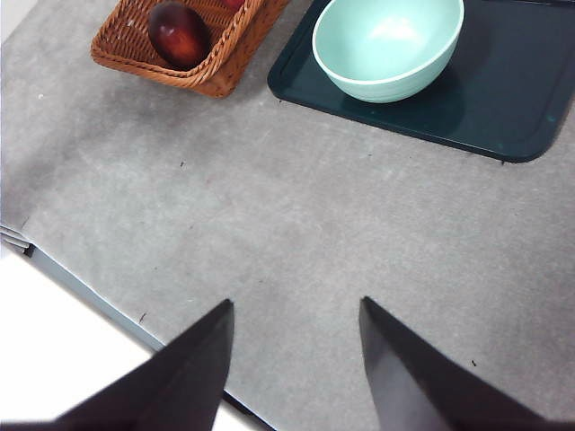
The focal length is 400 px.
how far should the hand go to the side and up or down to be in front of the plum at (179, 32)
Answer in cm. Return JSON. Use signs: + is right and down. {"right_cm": -12.0, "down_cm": -9.5}
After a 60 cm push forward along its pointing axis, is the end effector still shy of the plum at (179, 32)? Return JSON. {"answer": false}
